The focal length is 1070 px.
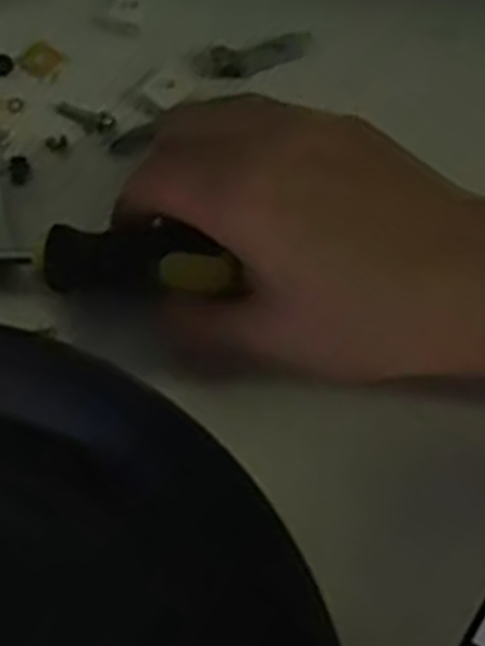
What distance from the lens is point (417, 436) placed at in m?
0.36

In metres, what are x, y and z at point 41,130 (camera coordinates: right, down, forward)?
(-0.075, -0.072, 0.393)

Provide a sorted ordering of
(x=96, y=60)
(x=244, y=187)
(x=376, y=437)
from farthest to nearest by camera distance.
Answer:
(x=96, y=60), (x=376, y=437), (x=244, y=187)

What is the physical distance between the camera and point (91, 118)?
15.46 inches

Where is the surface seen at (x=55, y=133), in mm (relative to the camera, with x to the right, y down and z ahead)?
(-70, -70, 392)

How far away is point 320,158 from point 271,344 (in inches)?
2.16

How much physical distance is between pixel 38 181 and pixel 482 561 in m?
0.20

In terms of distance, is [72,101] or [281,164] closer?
[281,164]

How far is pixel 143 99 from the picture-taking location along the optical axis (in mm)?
396

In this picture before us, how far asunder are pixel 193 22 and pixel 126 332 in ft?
0.45

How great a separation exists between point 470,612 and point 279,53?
0.21 metres

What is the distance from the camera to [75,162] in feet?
1.27

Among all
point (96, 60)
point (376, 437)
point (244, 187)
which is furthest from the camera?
point (96, 60)

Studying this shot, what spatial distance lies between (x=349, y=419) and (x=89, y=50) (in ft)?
0.57

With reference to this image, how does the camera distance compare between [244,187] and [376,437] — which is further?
[376,437]

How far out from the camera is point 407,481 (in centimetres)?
36.7

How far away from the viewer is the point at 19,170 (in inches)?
15.18

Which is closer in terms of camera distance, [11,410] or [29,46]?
[11,410]

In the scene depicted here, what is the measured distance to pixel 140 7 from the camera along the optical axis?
409 millimetres

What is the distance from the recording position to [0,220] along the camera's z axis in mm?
371

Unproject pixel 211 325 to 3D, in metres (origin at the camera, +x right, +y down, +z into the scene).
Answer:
(-0.009, 0.001, 0.323)

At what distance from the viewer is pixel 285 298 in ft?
0.99

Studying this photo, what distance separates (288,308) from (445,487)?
0.10 meters
